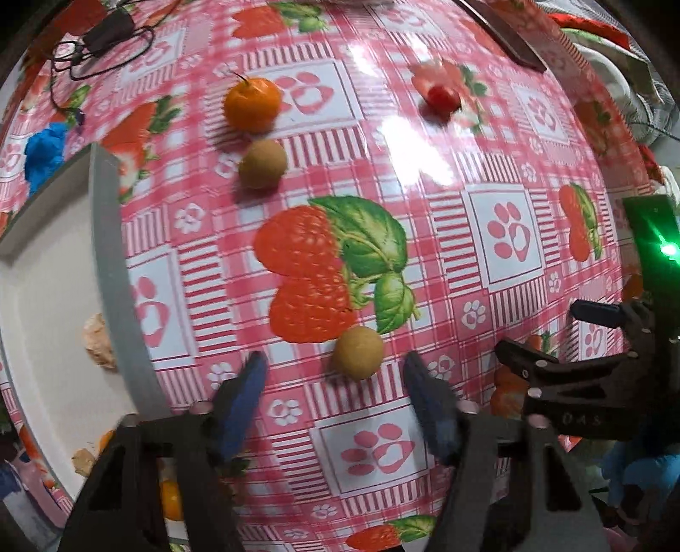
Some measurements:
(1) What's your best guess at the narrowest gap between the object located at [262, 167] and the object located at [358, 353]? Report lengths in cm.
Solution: 8.1
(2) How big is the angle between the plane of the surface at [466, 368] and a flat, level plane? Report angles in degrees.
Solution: 0
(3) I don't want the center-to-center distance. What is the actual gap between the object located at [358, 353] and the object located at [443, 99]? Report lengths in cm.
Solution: 15.3
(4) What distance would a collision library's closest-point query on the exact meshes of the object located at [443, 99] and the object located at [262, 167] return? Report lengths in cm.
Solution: 11.1
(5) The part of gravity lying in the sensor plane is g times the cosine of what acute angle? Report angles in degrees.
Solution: 83
